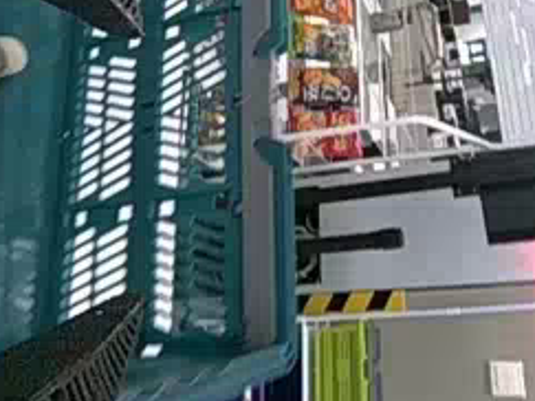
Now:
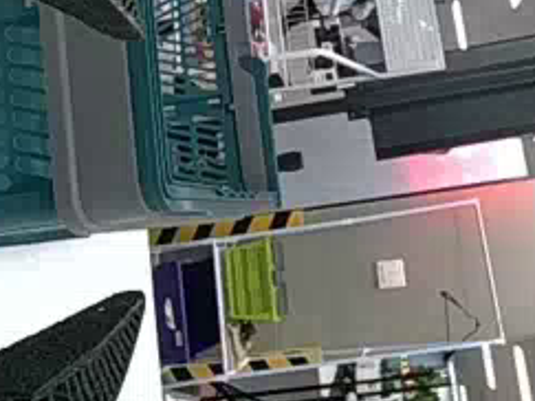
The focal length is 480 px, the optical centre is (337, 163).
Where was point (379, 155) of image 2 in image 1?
[492, 239]
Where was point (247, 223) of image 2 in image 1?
[344, 300]
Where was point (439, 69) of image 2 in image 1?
out of view
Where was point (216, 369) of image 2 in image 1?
out of view
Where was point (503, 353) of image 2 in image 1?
out of view
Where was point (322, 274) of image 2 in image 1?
[424, 369]
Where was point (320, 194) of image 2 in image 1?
[425, 275]
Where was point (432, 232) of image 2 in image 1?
out of view
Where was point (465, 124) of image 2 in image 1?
out of view
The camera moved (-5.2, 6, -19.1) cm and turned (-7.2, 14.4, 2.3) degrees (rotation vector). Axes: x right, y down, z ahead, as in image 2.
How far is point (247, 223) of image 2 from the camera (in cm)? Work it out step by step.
Match in image 1: (344, 300)
Lens distortion: small
Without the rotation = (344, 300) rotated by (7.2, -14.4, -2.3) degrees = (227, 241)
Parallax in x = 227 - 247 = -20 px
Pixels from centre = 227 - 337 = -110 px
Depth = (focal length * move right - pixels from centre * move ahead) / parallax = (480 * (-5.2) - (-110) * (-19.1)) / (-20) = (-2496 - 2101) / (-20) = -4597 / (-20) = 229.8 cm
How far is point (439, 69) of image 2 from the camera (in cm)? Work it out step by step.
Match in image 1: out of view, so can't triangulate
Estimated depth: about 158.6 cm
